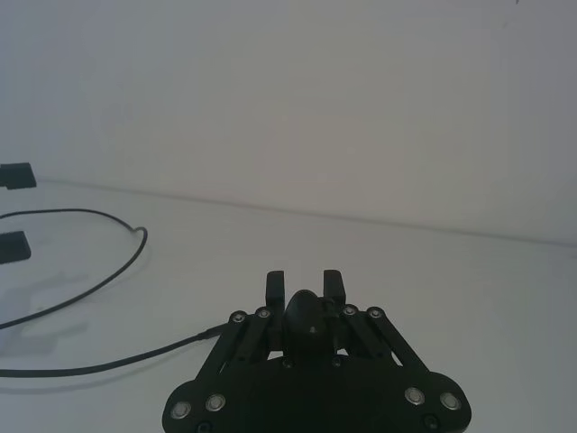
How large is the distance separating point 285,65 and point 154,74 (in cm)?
19.7

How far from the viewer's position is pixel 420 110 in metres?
0.488

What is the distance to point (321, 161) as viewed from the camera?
55.0 centimetres

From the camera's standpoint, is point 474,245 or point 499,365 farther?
point 474,245

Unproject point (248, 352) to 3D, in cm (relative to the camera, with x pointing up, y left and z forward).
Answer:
(-4.8, 1.5, 12.6)

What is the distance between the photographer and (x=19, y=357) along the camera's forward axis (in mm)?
294

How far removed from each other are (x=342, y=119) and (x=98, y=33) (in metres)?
0.371

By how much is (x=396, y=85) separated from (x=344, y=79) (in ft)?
0.228

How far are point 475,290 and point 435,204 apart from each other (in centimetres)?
19.1

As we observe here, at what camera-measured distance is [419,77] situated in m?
0.468

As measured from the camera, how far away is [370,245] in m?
0.468

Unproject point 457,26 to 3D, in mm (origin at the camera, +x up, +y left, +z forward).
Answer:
(235, -207, 434)

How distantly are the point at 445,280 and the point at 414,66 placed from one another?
0.277 m

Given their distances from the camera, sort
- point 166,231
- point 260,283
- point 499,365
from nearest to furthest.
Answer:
point 499,365
point 260,283
point 166,231

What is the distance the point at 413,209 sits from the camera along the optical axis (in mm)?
561

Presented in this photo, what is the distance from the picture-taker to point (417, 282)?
0.398 m

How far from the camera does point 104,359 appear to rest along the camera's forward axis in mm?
295

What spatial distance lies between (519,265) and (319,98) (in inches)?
13.40

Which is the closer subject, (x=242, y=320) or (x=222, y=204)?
(x=242, y=320)

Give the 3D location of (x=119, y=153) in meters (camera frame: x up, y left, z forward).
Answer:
(0.106, 0.288, 0.595)

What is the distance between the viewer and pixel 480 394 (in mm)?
282

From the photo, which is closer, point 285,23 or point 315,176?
point 285,23

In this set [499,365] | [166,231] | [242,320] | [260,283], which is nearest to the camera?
[242,320]
